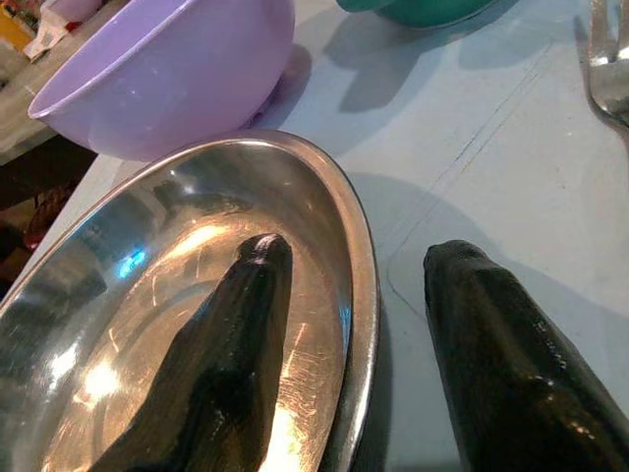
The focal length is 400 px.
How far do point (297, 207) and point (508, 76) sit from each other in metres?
0.086

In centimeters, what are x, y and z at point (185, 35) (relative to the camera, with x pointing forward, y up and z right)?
(13.7, 6.8, -4.6)

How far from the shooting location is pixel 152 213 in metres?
0.179

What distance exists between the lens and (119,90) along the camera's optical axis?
5.54 inches

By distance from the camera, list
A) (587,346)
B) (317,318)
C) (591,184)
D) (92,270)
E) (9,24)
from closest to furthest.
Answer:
(587,346)
(591,184)
(317,318)
(92,270)
(9,24)

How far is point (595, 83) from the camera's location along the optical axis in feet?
0.367

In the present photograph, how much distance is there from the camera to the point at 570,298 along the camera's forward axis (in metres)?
0.086

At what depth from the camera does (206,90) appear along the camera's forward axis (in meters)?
0.151

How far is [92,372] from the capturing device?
164mm

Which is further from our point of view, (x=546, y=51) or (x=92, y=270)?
(x=92, y=270)

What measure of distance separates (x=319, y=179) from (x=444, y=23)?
0.314 feet

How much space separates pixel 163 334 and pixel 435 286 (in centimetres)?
11.2

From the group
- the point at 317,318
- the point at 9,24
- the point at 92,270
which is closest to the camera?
the point at 317,318

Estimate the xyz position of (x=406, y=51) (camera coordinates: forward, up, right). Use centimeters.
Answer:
(17.2, 7.8, 3.9)

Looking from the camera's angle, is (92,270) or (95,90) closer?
(95,90)

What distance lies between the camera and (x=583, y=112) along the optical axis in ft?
0.371

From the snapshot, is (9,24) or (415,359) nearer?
(415,359)

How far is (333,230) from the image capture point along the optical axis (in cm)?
12.0

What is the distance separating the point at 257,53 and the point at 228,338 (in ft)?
0.445

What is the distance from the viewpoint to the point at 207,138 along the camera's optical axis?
0.159m

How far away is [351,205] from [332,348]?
0.138 feet

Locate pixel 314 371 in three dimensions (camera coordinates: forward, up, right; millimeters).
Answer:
(112, -40, -1)

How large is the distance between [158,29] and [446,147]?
10.4cm
